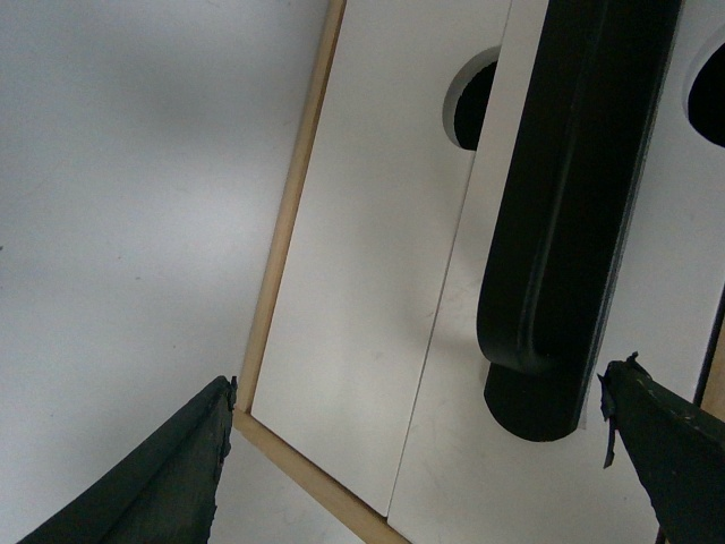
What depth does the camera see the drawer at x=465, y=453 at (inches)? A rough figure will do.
5 inches

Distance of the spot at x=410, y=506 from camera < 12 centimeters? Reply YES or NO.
NO

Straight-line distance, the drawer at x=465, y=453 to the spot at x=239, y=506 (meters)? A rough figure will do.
0.17 meters

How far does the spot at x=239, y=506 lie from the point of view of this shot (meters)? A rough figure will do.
0.25 meters

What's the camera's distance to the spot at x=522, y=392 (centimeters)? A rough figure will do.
12 centimeters

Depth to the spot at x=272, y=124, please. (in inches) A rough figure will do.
9 inches

